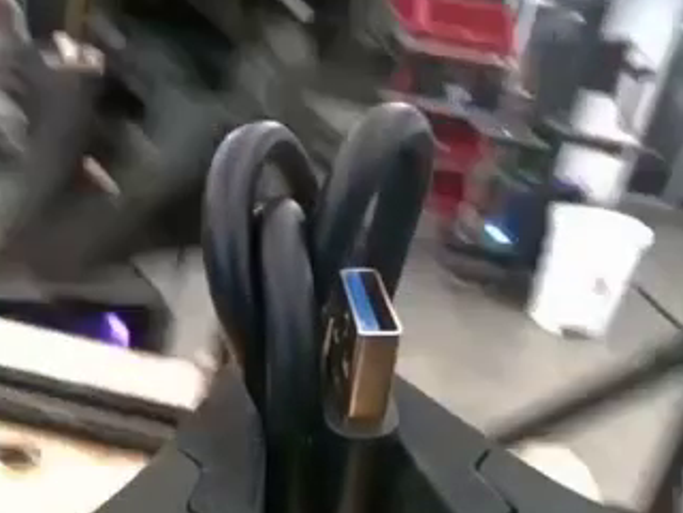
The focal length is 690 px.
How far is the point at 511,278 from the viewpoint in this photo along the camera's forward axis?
12.886ft

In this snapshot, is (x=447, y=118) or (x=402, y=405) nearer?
(x=402, y=405)

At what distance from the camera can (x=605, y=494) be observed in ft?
2.308

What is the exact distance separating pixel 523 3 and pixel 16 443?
3.860 meters

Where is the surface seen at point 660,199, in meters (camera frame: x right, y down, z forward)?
(1.985, -0.353, 4.647)

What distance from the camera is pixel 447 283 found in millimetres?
4020

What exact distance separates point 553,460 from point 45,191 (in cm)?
70.7

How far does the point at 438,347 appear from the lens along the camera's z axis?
10.316 ft

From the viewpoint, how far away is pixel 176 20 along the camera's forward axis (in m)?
0.222

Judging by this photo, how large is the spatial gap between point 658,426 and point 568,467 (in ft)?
7.197

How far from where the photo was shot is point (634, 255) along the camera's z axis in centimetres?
330.5

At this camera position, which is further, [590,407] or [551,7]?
[551,7]

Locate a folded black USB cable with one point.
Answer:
(308, 291)

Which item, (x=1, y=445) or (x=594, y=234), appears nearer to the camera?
(x=1, y=445)

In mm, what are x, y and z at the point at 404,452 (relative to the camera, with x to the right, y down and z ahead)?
(7, 21, 76)

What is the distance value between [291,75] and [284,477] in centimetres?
16.8

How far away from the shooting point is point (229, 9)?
0.735 ft

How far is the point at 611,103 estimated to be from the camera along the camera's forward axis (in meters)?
3.511
